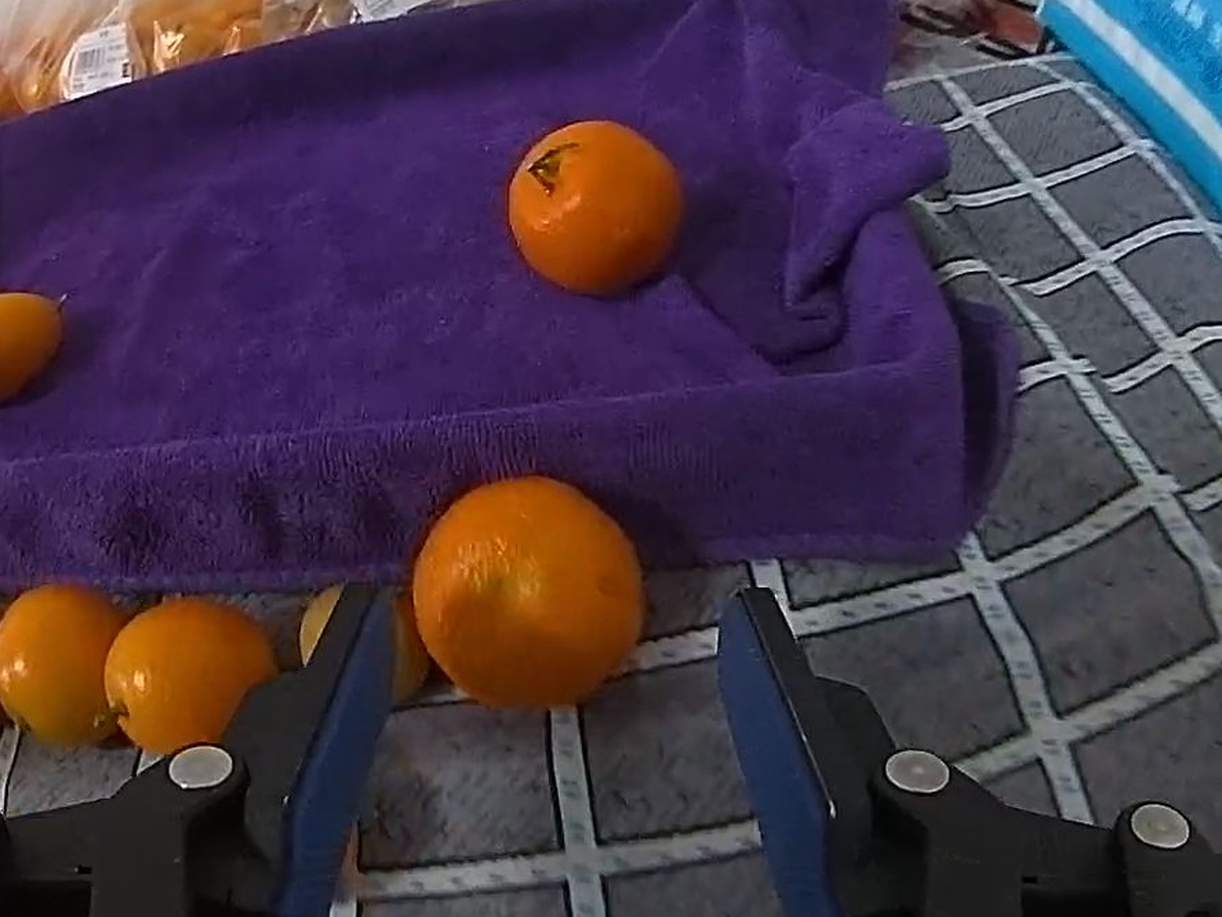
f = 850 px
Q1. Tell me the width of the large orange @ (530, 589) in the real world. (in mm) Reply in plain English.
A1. The span of the large orange @ (530, 589) from edge to edge is 38mm.

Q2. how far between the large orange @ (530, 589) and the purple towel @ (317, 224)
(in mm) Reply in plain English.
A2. Taking depth into account, the large orange @ (530, 589) and the purple towel @ (317, 224) are 165mm apart.

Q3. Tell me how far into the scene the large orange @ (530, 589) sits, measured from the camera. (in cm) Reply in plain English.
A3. In this image, the depth of the large orange @ (530, 589) is roughly 13.2cm.

